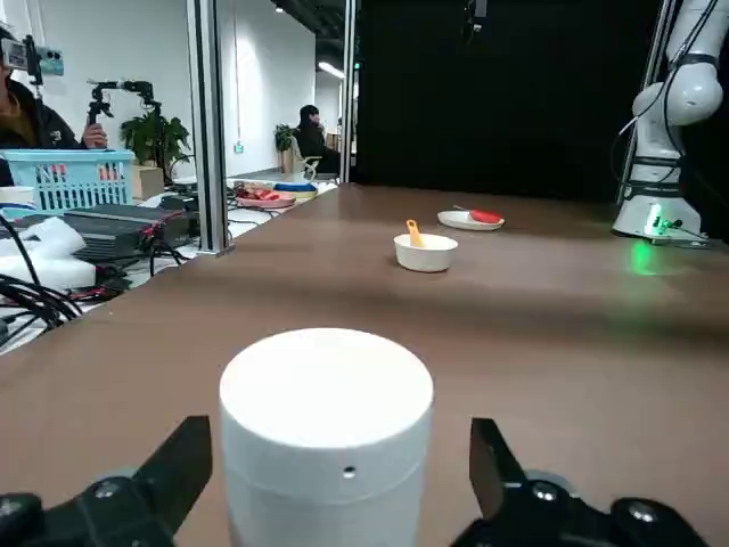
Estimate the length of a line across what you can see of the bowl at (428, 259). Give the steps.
Physical size ≈ 10.1 cm
Opposite edges: (396, 252), (452, 252)
Apparent size = 452 - 396 = 56 px
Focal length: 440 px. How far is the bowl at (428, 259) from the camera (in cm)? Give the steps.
Distance from the camera = focal length · physical size / apparent size = 440 · 10.1 / 56 = 79.4 cm
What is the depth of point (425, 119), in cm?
181.1
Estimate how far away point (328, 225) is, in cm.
114.4
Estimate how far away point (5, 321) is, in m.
0.506
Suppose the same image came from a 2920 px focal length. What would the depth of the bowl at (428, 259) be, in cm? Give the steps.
Distance from the camera = focal length · physical size / apparent size = 2920 · 10.1 / 56 = 526.6 cm
